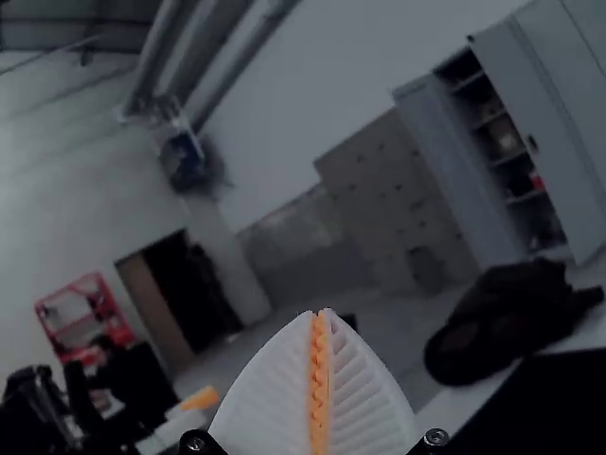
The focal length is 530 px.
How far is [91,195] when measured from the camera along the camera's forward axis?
5.260m

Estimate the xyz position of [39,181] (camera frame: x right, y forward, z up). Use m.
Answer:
(-2.940, 4.949, 0.605)

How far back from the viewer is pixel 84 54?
18.073 feet

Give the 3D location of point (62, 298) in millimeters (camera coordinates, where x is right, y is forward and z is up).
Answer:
(-2548, 4821, -627)

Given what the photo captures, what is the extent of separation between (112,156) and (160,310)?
181.4 centimetres

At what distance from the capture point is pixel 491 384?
1.050m

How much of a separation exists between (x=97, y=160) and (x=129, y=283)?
4.724 ft

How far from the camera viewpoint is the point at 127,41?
5.769 meters

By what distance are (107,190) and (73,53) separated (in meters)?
1.878

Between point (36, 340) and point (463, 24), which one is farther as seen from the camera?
point (36, 340)

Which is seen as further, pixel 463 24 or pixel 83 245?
pixel 83 245

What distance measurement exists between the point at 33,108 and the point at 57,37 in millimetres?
894

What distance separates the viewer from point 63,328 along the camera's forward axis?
15.532ft

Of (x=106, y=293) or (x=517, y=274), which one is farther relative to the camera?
(x=106, y=293)

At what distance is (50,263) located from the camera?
482.1 centimetres

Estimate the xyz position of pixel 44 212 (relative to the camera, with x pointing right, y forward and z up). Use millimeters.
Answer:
(-2821, 4910, 260)

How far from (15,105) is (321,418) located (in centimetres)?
610.9

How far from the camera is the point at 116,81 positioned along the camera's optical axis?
5712mm

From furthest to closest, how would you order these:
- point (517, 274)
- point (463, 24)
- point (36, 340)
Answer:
point (36, 340), point (463, 24), point (517, 274)

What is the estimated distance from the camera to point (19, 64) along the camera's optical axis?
491.6cm

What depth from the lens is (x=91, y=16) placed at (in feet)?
16.256

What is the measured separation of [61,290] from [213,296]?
68.10 inches

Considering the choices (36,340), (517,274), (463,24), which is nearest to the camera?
(517,274)
